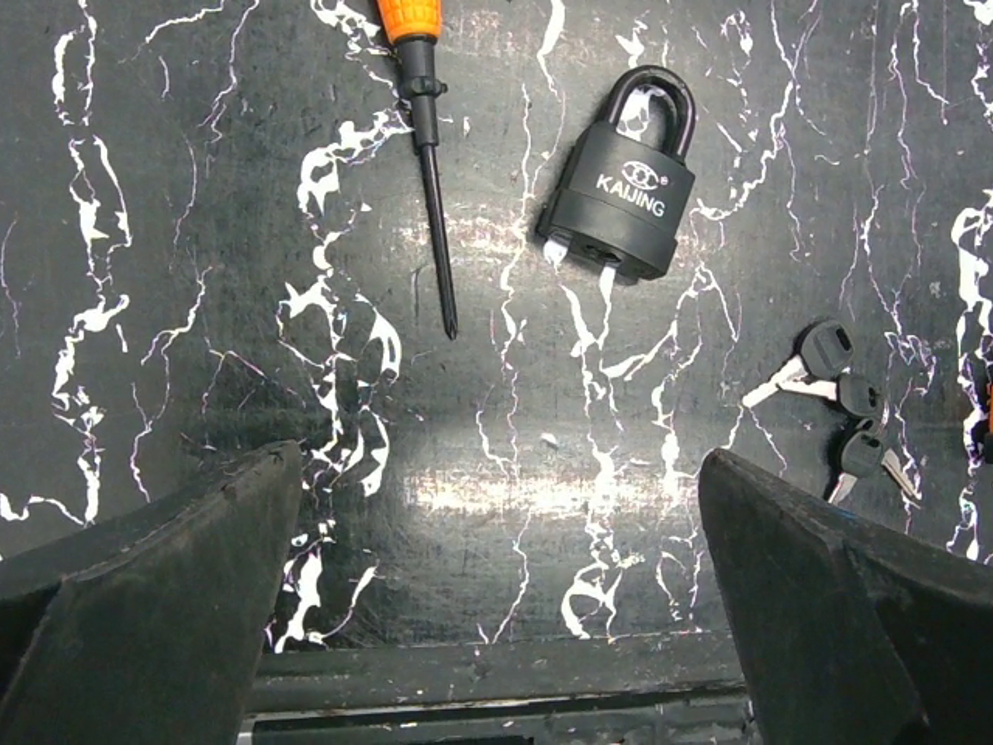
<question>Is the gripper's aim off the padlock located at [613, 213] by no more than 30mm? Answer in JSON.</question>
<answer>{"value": false}</answer>
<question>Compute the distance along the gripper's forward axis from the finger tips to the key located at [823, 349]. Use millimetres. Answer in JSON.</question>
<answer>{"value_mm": 135}</answer>
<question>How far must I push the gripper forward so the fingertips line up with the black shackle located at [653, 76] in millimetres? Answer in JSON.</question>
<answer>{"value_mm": 205}</answer>
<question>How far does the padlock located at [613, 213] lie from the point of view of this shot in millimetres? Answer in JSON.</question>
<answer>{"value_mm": 274}</answer>
